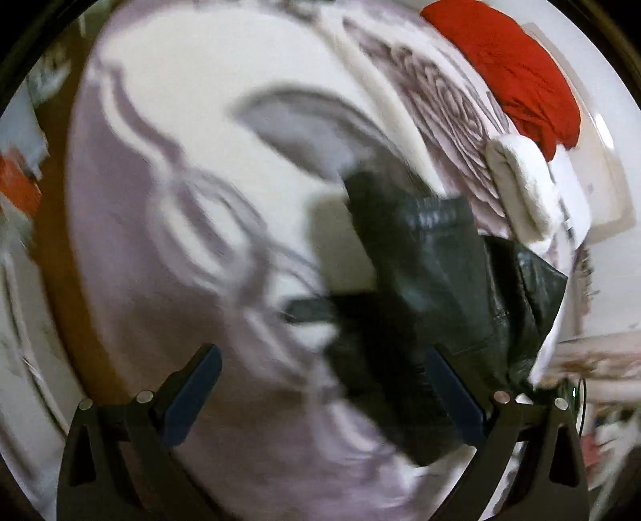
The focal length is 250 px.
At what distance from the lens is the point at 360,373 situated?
0.210 m

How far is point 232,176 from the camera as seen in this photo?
0.184 m

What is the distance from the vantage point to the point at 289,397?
7.29 inches

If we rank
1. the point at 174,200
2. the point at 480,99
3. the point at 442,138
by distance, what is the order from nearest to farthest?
1. the point at 174,200
2. the point at 442,138
3. the point at 480,99

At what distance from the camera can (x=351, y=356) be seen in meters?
0.209

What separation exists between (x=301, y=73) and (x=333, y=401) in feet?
1.172

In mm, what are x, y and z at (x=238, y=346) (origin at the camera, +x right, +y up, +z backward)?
(-65, -59, -175)

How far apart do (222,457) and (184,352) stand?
0.103m

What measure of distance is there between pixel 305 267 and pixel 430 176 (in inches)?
8.06

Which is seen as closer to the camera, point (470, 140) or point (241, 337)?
point (241, 337)

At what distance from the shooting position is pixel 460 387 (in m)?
0.073

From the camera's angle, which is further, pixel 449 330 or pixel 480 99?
pixel 480 99

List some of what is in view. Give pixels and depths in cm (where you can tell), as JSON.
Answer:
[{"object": "rolled white towel", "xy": [525, 192], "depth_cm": 33.0}, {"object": "black leather-like garment", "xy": [432, 288], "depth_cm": 16.9}, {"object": "red garment", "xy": [517, 67]}]

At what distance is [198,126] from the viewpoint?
0.175m

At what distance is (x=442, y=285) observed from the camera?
169mm

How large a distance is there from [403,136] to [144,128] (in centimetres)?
28.8

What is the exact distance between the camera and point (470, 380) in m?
0.073

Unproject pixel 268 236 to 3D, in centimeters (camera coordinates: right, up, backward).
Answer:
(-4.3, 2.7, -19.1)
